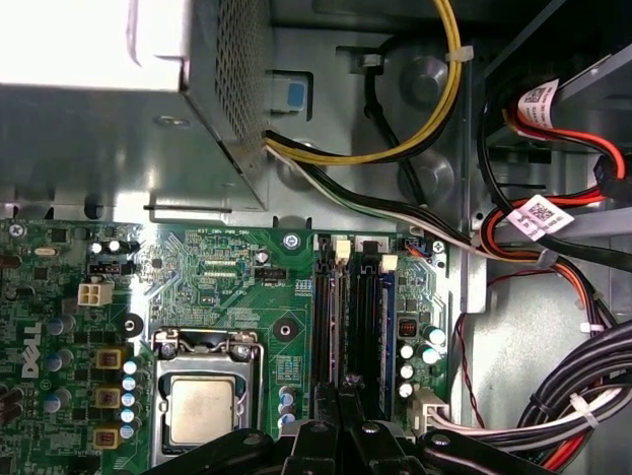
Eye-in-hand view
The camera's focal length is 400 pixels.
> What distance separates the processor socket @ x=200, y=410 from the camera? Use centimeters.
18.6 cm
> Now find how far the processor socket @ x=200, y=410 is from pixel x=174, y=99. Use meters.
0.165 m
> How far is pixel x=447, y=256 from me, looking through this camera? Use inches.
8.0 in
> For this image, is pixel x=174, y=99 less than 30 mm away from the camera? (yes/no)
no
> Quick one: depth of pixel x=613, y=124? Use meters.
0.169 m
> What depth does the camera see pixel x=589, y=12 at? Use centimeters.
13.5 cm
